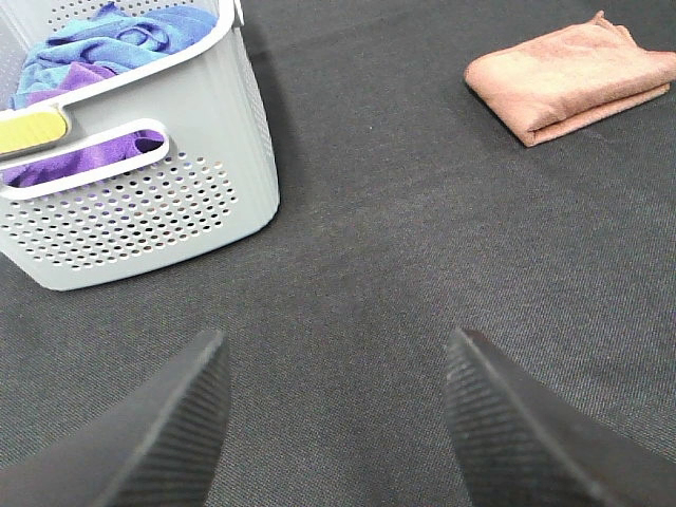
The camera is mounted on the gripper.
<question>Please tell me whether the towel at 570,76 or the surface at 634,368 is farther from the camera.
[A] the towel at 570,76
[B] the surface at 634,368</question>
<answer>[A] the towel at 570,76</answer>
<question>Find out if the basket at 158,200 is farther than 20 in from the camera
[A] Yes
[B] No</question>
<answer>[B] No</answer>
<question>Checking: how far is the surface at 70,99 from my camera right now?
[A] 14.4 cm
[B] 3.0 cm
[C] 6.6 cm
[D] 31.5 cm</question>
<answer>[D] 31.5 cm</answer>
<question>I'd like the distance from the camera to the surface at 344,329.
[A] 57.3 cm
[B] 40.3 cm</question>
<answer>[B] 40.3 cm</answer>
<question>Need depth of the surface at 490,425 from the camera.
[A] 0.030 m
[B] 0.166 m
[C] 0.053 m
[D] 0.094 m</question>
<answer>[D] 0.094 m</answer>
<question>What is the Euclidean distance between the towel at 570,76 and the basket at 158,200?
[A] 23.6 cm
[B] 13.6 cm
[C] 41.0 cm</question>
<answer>[C] 41.0 cm</answer>
